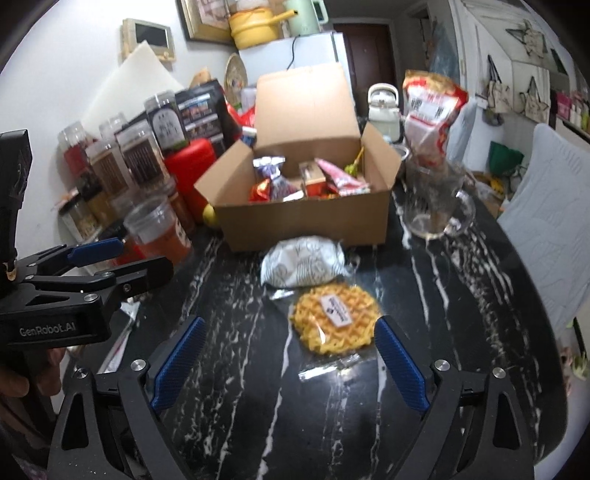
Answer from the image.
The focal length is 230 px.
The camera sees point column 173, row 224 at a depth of 313 mm.
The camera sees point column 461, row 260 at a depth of 251 mm.
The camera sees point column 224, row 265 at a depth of 334 mm.
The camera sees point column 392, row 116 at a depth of 534 mm.
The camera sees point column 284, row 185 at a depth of 412 mm.
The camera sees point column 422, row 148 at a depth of 354 mm.
